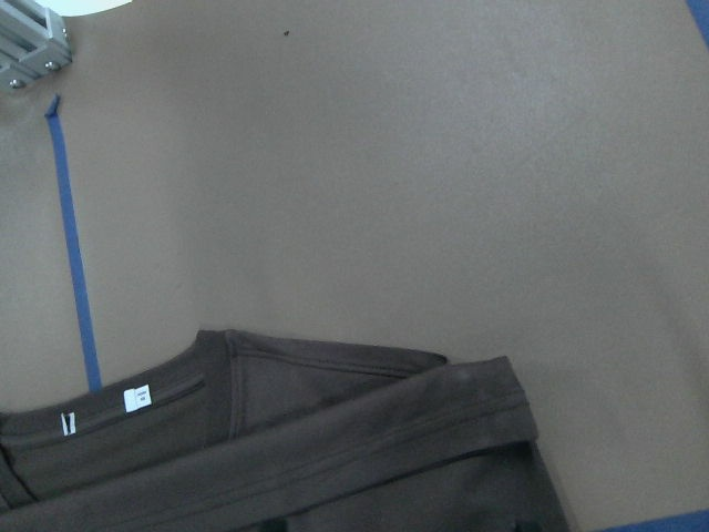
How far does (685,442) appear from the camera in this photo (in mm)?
235

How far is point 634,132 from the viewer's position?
261 millimetres

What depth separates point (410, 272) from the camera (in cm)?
28.3

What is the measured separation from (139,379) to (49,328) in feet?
0.271

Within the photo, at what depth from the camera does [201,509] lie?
295 millimetres

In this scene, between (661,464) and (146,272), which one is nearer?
(661,464)

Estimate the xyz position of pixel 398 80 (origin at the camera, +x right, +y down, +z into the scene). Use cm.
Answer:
(2.5, -10.9, 30.2)

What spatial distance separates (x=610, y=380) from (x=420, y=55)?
0.205 meters

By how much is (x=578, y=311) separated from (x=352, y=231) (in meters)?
0.128

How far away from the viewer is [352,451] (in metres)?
0.273

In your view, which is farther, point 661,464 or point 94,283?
point 94,283

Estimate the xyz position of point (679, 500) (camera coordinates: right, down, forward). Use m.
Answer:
(0.147, 0.107, 0.232)

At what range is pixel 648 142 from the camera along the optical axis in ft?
0.848

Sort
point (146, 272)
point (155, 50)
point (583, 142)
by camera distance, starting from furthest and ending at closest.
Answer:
point (155, 50), point (146, 272), point (583, 142)

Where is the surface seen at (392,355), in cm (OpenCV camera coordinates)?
(2.0, 4.9, 27.6)

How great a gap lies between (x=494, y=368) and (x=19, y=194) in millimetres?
350

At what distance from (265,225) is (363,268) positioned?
0.226 ft

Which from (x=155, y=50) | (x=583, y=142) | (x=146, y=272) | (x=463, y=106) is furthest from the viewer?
(x=155, y=50)

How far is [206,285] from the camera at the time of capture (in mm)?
318

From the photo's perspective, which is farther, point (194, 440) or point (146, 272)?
point (146, 272)

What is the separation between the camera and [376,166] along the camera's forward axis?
0.979ft

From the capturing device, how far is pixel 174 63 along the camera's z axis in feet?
1.147

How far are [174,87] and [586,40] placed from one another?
25.7 cm
